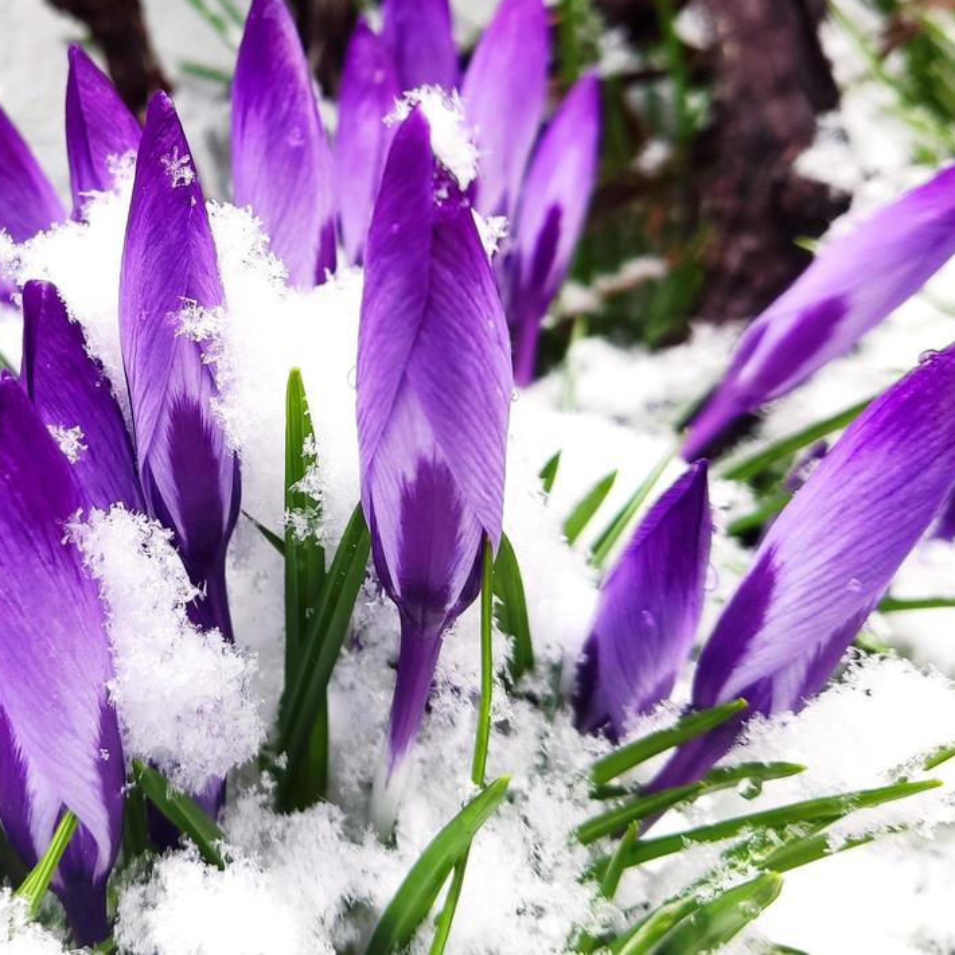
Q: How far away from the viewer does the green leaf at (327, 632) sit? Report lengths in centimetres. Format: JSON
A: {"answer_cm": 13.1}
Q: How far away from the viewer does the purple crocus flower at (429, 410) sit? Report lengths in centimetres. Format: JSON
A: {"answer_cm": 11.3}
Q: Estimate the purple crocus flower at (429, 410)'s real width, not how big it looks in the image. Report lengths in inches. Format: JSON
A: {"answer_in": 0.4}
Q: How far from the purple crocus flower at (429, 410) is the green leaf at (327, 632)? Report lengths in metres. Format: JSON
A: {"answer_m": 0.028}
